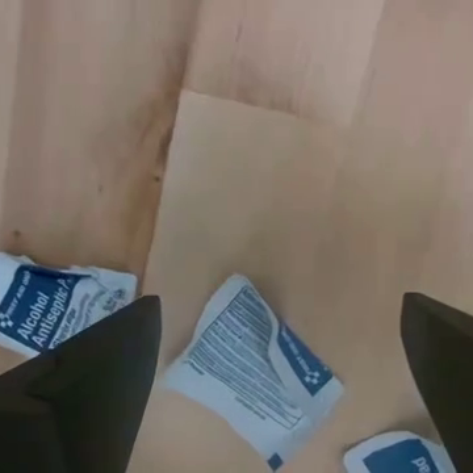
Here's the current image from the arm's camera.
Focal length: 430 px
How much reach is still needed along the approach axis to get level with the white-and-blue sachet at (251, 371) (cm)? I'd say 1.2 cm.
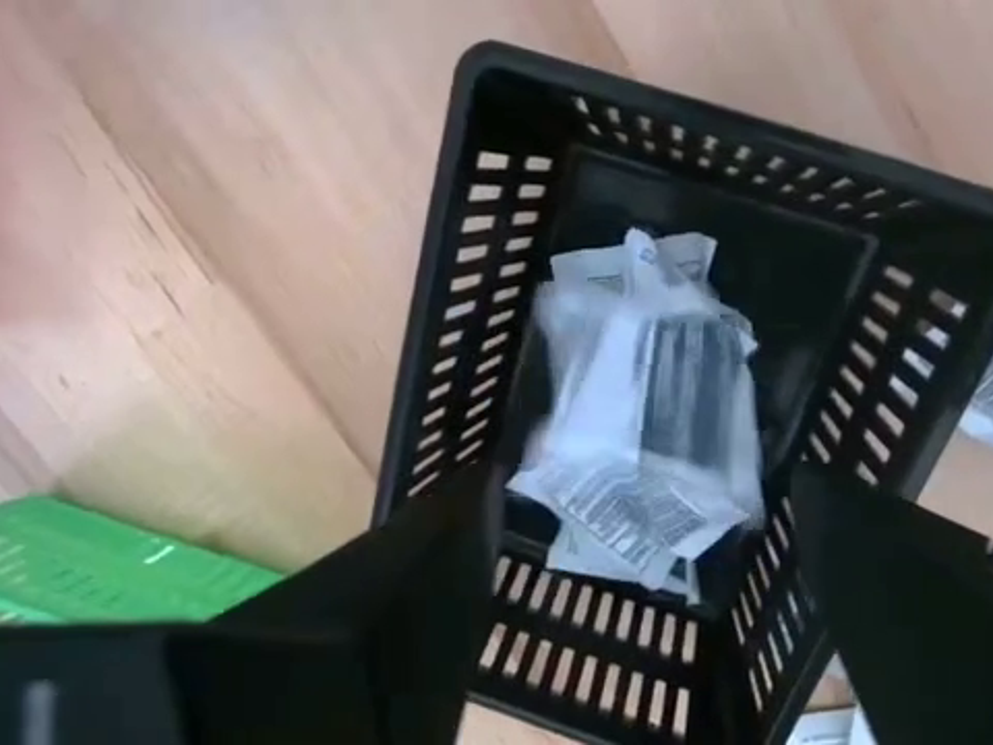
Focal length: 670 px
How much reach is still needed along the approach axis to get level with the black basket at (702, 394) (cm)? I'd say 6.4 cm.
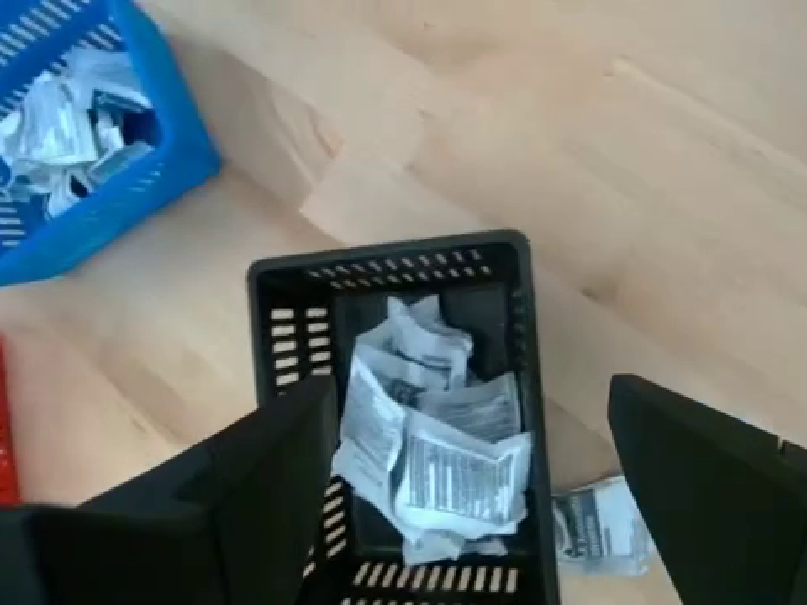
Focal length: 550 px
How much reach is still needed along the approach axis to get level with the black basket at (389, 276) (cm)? I'd say 13.0 cm.
